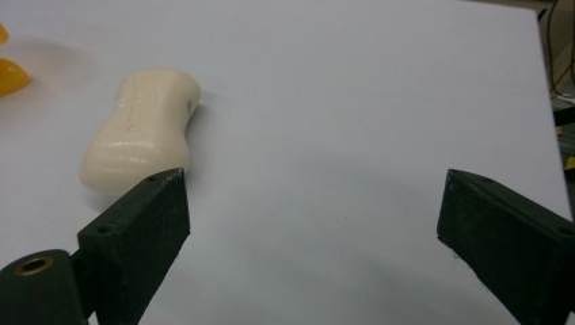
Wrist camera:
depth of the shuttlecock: Shuttlecock not visible
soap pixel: 141,126
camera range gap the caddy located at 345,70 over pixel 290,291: No caddy visible
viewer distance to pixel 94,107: 8.0 inches
